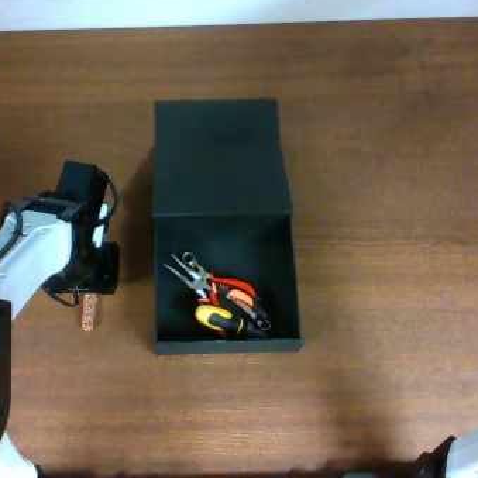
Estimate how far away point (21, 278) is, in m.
0.555
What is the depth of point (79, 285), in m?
0.830
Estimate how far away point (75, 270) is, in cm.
77.0
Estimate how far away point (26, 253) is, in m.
0.572
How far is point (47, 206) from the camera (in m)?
0.670
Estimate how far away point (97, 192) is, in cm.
77.6
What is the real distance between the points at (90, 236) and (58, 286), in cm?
14.6
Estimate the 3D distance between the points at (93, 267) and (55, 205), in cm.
15.3
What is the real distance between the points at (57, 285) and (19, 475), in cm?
25.7
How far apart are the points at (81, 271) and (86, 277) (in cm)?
2.8
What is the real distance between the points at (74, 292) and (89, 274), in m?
0.049
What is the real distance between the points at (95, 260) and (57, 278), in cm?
6.8
